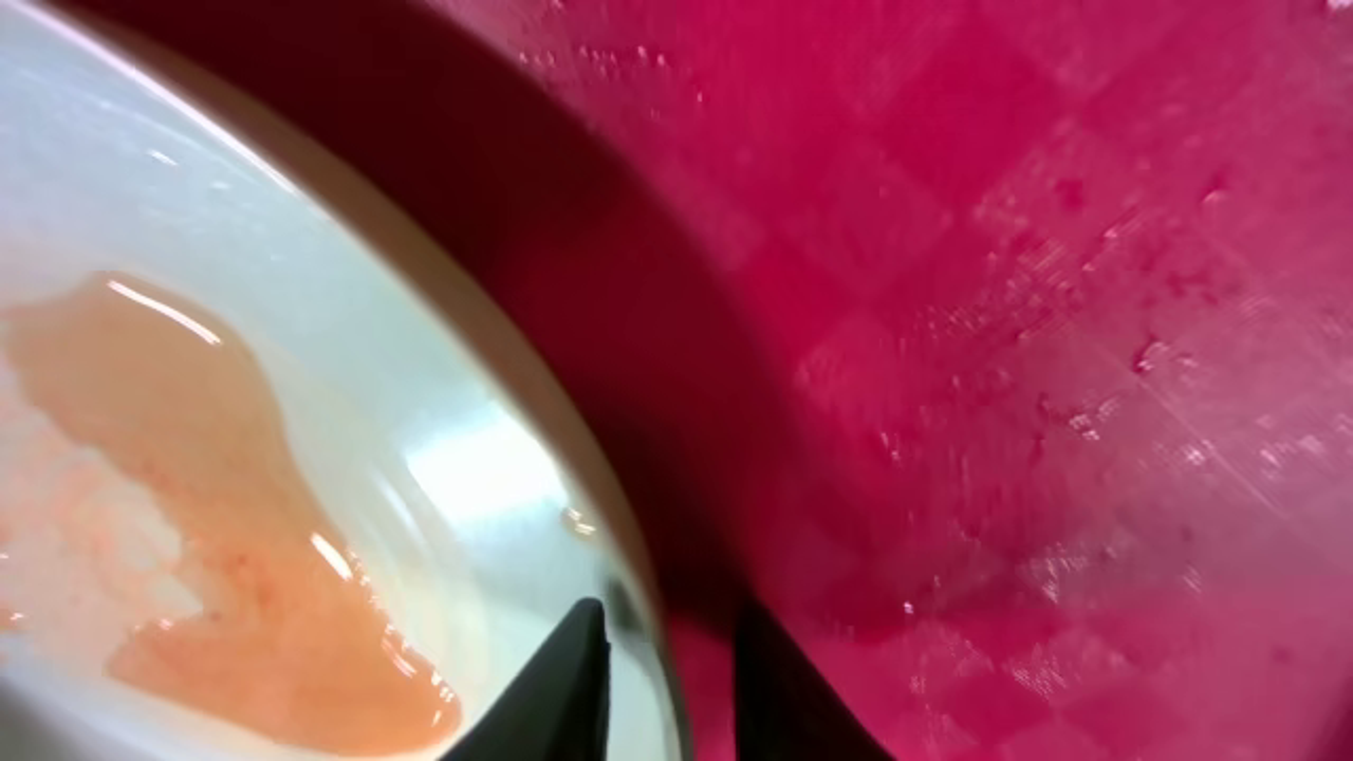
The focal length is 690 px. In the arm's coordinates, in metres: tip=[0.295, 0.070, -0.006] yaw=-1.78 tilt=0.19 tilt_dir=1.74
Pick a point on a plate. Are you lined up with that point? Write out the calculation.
Plate: at (165, 189)
Spot straight below the gripper: (668, 629)
Gap right in the picture ~ -0.056 m
Gap up in the picture ~ 0.059 m
Picture right, in the arm's axes = (cos(yaw), sin(yaw)) = (cos(-1.78), sin(-1.78)) = (-0.208, -0.978)
Picture up, in the arm's axes = (-sin(yaw), cos(yaw)) = (0.978, -0.208)
Move = gap right * picture right + gap up * picture up = -0.056 * (-0.208, -0.978) + 0.059 * (0.978, -0.208) = (0.069, 0.042) m
New position = tip + move = (0.295, 0.070) + (0.069, 0.042) = (0.364, 0.112) m
Length of the move = sqrt(0.069**2 + 0.042**2) = 0.081 m
Lined up (within 0.02 m)? 0.081 >= 0.02, so no
